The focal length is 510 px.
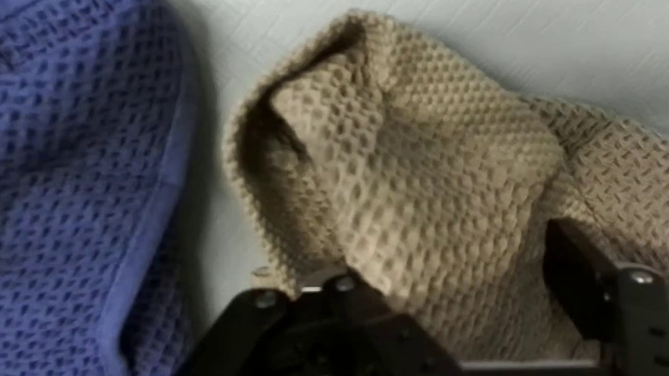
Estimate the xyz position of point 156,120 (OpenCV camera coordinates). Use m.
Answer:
(-0.051, -0.019, 0.150)

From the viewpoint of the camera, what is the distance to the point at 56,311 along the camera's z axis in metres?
0.152

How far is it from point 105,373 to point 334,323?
0.093 m

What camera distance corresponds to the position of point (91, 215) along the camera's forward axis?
15.0 cm

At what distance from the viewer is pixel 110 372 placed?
6.37 inches

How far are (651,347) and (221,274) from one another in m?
0.140

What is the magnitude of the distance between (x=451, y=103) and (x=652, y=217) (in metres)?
0.075

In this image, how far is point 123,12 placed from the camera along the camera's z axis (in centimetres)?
13.5

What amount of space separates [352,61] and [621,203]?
9.5 cm

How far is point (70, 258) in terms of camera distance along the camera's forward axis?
5.89 inches

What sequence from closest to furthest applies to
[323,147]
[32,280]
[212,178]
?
[323,147]
[32,280]
[212,178]

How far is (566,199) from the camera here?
0.154 m

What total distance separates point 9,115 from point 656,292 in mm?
156

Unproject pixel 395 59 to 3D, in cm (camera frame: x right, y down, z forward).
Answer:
(1.7, -3.5, 13.9)

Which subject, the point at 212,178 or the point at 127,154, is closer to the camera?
the point at 127,154

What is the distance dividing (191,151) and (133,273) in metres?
0.044

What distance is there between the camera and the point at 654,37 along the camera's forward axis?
6.34 inches

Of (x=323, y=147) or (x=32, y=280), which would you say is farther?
(x=32, y=280)

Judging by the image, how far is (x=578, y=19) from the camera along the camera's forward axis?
16.0cm

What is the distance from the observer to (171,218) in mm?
160

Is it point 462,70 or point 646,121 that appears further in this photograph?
point 646,121

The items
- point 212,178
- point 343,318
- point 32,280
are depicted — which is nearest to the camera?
point 343,318

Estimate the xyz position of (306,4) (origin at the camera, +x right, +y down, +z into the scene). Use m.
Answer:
(-0.009, -0.057, 0.159)
